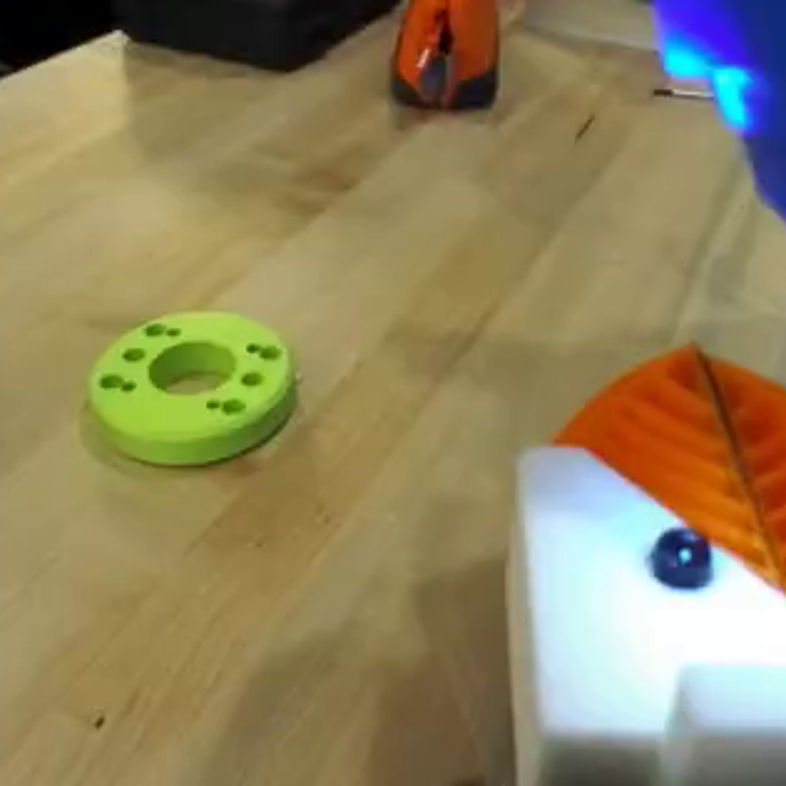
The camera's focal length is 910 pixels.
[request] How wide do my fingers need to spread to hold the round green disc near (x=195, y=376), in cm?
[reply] 8.8
